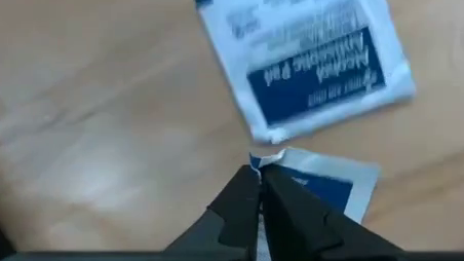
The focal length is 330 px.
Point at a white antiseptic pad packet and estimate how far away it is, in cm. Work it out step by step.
Position in the image: (297, 21)
Opposite edges: (223, 66), (387, 8)
Size in pixels = sqrt((387 - 223)**2 + (66 - 8)**2) = 174 px
Real size ~ 4.8 cm
Depth = focal length * real size / size in pixels = 330 * 4.8 / 174 = 9.1 cm
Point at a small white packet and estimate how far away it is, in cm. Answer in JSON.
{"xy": [340, 179], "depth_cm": 10.4}
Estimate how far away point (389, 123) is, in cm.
9.7
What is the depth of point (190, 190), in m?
0.112
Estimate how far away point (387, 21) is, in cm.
9.0
